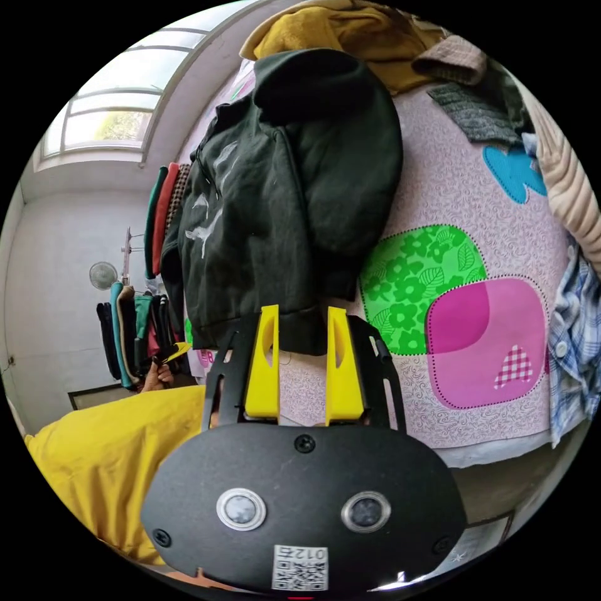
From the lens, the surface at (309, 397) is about 25 cm away.
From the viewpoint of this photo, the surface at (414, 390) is 16 cm away.
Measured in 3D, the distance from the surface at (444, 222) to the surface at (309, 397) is 30 cm.
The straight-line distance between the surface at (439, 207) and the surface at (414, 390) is 20 cm.
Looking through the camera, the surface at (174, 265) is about 60 cm away.
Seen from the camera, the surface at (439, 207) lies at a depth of 14 cm.
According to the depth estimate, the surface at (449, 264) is 14 cm from the camera.
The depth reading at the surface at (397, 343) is 17 cm.
